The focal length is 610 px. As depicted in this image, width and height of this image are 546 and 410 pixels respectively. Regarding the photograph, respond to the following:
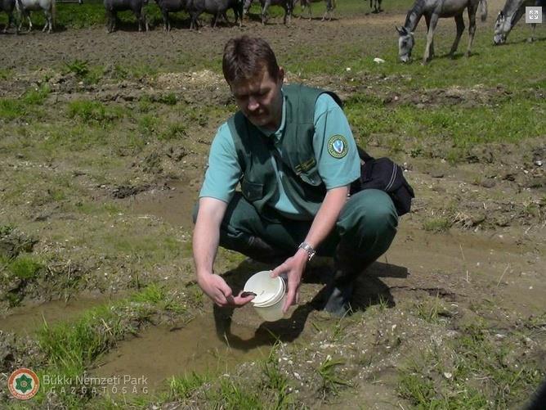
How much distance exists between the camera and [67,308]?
3486mm

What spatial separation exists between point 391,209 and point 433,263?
1.19 meters

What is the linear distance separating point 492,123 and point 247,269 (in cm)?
378

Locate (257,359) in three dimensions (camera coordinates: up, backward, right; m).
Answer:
(-0.73, -2.88, -0.08)

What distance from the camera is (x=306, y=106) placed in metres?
2.94

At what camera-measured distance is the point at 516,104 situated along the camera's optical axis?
7238 mm

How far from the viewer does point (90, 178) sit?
5.29 metres

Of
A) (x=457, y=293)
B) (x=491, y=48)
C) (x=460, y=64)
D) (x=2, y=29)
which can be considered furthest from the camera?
(x=2, y=29)

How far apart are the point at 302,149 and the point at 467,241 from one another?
1.83m

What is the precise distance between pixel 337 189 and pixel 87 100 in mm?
5602

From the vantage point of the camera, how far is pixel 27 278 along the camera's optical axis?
3.63 meters

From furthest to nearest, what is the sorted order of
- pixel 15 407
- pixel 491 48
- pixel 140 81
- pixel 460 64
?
1. pixel 491 48
2. pixel 460 64
3. pixel 140 81
4. pixel 15 407

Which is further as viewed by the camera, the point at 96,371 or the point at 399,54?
the point at 399,54

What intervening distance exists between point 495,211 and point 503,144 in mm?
1558

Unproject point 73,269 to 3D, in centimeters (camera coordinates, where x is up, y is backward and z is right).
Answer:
(-40, -373, -122)

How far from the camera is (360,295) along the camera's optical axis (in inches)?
134

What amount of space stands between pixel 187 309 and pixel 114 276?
620 millimetres

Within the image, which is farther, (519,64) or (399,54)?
(399,54)

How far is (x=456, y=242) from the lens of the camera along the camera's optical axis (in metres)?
4.21

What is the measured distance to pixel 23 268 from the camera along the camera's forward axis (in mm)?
3656

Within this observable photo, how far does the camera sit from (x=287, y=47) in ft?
47.2

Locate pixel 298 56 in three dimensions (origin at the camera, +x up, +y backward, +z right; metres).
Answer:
(3.07, -12.51, 0.53)

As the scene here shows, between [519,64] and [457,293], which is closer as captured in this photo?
[457,293]
